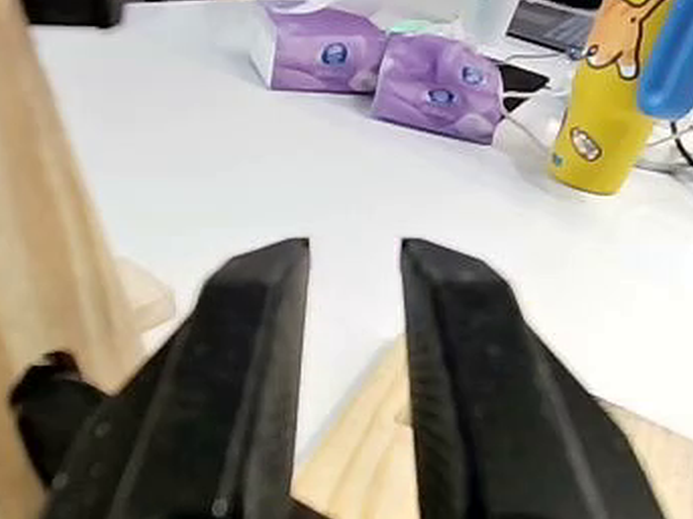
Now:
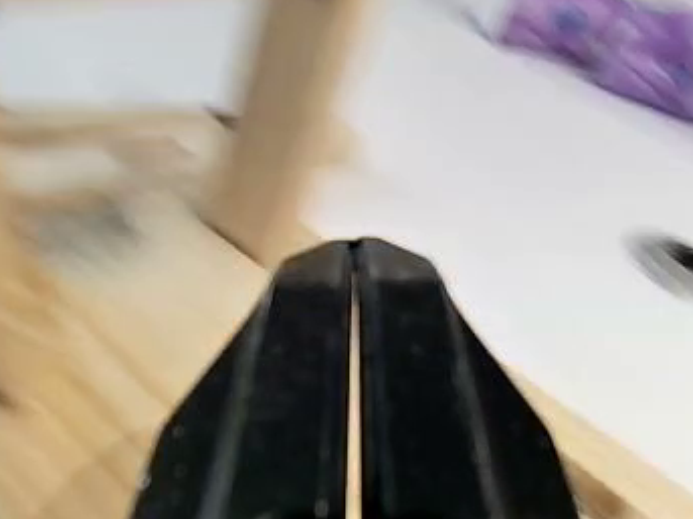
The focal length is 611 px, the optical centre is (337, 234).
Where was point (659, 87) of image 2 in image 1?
[427, 111]
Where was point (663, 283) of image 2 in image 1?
hidden
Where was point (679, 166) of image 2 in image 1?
[453, 190]
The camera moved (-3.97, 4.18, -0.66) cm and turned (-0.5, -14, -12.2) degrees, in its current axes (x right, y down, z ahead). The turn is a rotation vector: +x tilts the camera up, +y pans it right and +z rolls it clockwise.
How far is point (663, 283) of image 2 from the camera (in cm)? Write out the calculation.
In image 1: hidden, so can't triangulate
Depth by eye ≈ 30.4 cm
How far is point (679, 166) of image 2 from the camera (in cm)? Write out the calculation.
In image 1: (453, 190)
Lens distortion: small
Without the rotation = (453, 190) rotated by (0.5, 14, 12.2) degrees = (626, 225)
Disparity in y = 225 − 166 = 59 px
Pixels from centre = 225 − 234 = -9 px
Depth = (focal length × move down − pixels from centre × move ahead) / disparity = (611 × 4.18 − (-9) × (-0.66)) / 59 = (2553.98 − 5.94) / 59 = 2548.04 / 59 = 43.2 cm
